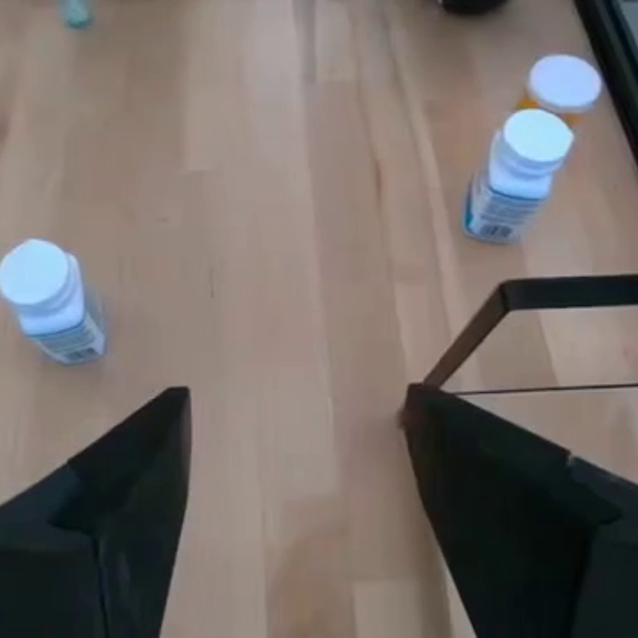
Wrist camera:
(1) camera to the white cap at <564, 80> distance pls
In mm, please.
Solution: 370 millimetres
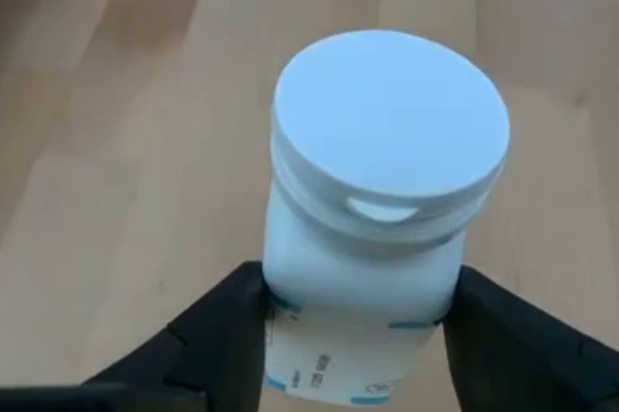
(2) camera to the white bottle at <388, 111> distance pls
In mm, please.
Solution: 87 millimetres
